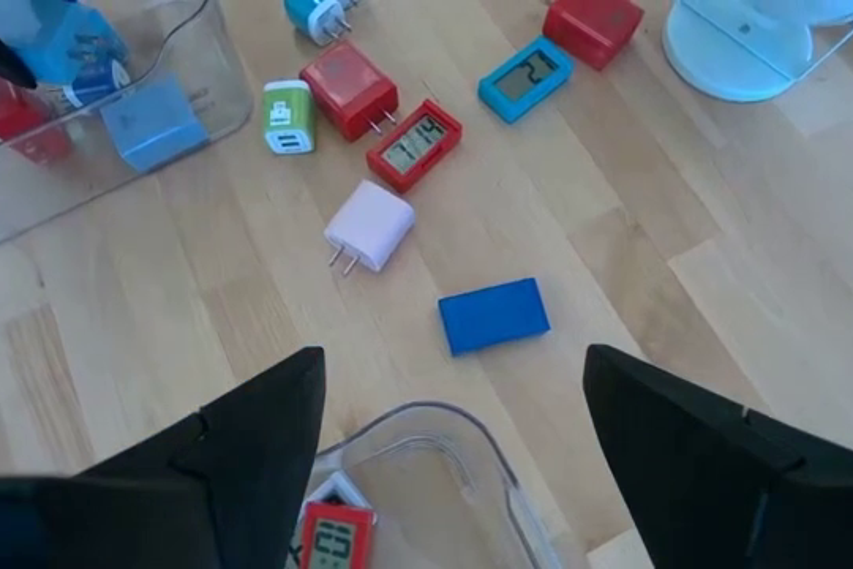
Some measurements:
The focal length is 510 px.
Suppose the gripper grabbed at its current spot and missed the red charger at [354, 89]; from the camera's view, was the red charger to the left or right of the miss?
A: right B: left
B
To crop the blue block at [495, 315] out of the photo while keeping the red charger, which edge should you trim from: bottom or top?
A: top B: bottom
B
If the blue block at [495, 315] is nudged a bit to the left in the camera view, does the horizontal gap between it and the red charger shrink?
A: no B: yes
B
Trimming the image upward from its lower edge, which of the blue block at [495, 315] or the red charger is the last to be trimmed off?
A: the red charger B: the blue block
A
